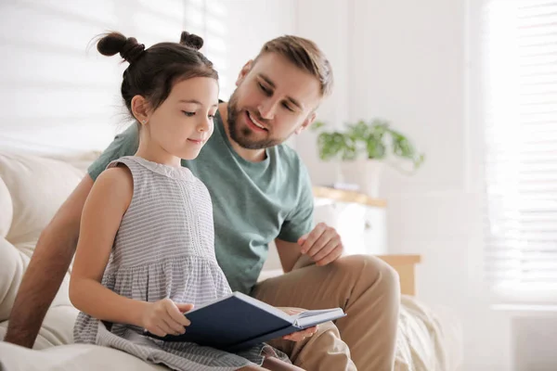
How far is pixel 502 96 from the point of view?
3.58 metres

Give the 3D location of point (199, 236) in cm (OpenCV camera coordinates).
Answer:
(-13, 8, 108)

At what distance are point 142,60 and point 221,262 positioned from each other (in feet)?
1.67

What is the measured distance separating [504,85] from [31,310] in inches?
120

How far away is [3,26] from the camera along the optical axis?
1646 millimetres

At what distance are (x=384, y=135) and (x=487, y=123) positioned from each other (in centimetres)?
56

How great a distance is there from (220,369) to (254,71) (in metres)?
0.90

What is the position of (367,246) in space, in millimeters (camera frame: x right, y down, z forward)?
(413, 283, 3092)

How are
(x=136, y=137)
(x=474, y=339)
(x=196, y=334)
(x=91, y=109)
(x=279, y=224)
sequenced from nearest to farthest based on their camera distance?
(x=196, y=334), (x=136, y=137), (x=279, y=224), (x=91, y=109), (x=474, y=339)

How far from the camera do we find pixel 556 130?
3.46 meters

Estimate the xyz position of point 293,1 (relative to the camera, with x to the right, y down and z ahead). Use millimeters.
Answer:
(88, -1064, 3828)

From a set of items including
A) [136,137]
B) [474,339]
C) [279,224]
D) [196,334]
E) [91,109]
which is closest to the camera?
[196,334]

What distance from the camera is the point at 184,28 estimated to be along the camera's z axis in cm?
255

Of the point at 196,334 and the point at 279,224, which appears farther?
the point at 279,224

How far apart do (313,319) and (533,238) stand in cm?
280

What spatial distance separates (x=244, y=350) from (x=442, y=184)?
2743 mm

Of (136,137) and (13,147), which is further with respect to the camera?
(13,147)

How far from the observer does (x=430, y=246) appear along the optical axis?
11.8ft

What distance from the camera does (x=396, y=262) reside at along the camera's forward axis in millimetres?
2561

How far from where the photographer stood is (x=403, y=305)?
2164 millimetres

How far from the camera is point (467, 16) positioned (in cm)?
364

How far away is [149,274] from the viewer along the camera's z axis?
1008 millimetres

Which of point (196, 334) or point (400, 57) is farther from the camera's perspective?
point (400, 57)
